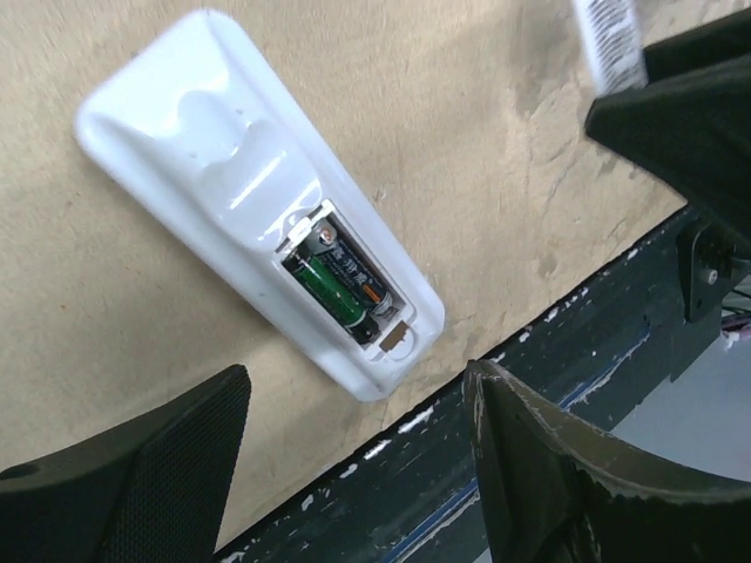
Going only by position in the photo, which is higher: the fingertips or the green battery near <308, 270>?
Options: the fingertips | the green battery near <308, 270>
the green battery near <308, 270>
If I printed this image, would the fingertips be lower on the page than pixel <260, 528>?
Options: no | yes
no
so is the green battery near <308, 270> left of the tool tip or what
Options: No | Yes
Yes
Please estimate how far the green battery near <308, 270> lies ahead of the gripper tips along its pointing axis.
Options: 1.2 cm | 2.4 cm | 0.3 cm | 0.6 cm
2.4 cm
